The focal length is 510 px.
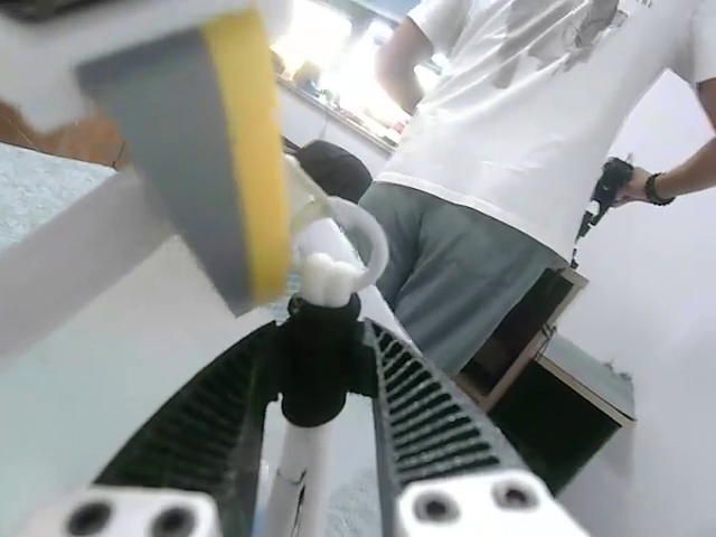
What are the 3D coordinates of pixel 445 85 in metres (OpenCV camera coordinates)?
(0.151, -0.285, 0.813)

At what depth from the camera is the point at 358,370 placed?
0.12 meters

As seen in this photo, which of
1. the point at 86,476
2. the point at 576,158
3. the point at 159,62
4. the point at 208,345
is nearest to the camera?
the point at 159,62

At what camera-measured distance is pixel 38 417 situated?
0.31 meters

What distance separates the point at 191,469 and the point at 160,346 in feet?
1.29

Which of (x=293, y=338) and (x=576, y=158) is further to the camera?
(x=576, y=158)

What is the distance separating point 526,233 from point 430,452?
0.69 m

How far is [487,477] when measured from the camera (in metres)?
0.08

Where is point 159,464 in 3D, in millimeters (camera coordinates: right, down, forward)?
(-31, 32, 82)

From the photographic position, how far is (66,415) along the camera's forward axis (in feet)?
1.06

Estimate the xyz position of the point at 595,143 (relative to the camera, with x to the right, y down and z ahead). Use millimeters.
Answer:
(345, -169, 719)

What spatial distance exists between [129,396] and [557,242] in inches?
23.49

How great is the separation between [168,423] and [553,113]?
73.9 cm

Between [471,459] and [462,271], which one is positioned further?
[462,271]

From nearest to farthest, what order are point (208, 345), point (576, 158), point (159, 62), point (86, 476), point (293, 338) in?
point (159, 62) → point (293, 338) → point (86, 476) → point (208, 345) → point (576, 158)

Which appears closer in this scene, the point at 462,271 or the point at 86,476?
the point at 86,476

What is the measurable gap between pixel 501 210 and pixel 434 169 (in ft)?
0.41

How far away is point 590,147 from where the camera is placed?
71.8 centimetres

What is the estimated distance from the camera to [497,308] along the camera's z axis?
768 mm

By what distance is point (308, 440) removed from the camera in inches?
5.25

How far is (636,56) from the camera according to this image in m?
0.69

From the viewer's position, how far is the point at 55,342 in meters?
0.38

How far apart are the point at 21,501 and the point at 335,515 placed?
21.0 centimetres
